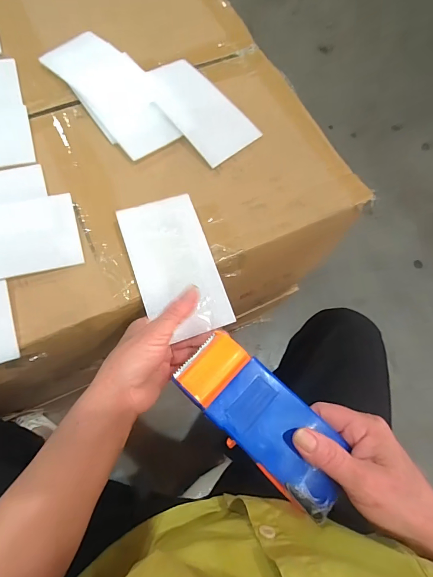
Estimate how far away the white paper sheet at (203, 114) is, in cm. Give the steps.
Endpoints: (162, 65), (238, 152)
True span ≈ 13.6 cm
Span in pixels = √((238 − 162)² + (152 − 65)²) = 116 px
Focal length ≈ 350 px
Depth = focal length × true span / span in pixels = 350 × 13.6 / 116 = 41.0 cm
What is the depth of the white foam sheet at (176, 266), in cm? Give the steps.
Endpoints: (153, 201), (198, 335)
True span ≈ 14.0 cm
Span in pixels = √((198 − 153)² + (335 − 201)²) = 141 px
Depth = focal length × true span / span in pixels = 350 × 14.0 / 141 = 34.8 cm
